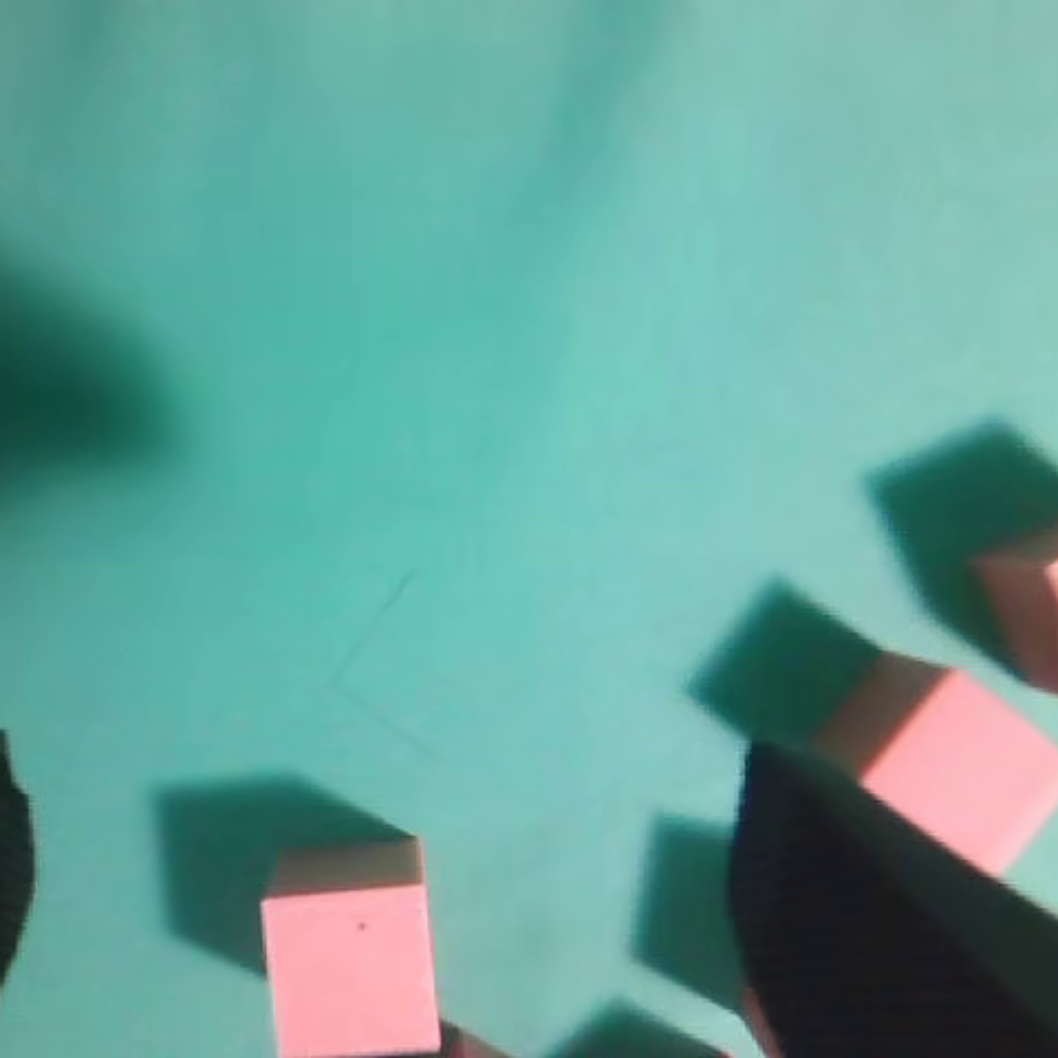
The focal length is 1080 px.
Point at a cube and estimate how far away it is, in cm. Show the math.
Location: (349, 957)
Edge pixels: (268, 961), (430, 944)
Size in the image = √((430 − 268)² + (961 − 944)²) = 163 px
Real size ≈ 3.1 cm
Distance = focal length × real size / size in the image = 1080 × 3.1 / 163 = 20.5 cm
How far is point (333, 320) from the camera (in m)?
0.238
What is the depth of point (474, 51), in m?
0.237
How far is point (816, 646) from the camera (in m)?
0.235
